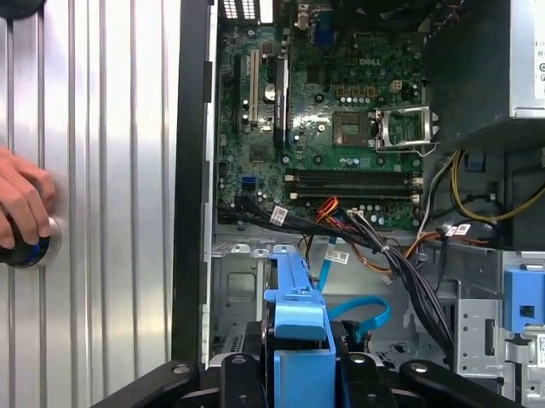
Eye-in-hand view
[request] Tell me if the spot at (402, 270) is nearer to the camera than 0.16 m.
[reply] No.
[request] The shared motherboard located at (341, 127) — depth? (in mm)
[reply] About 406 mm.
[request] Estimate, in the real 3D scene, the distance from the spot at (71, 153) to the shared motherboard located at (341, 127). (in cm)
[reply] About 33.8 cm.
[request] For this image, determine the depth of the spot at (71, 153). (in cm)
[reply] About 42.5 cm.
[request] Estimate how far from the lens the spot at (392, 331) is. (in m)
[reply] About 0.418 m.
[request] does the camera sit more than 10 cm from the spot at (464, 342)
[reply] Yes.
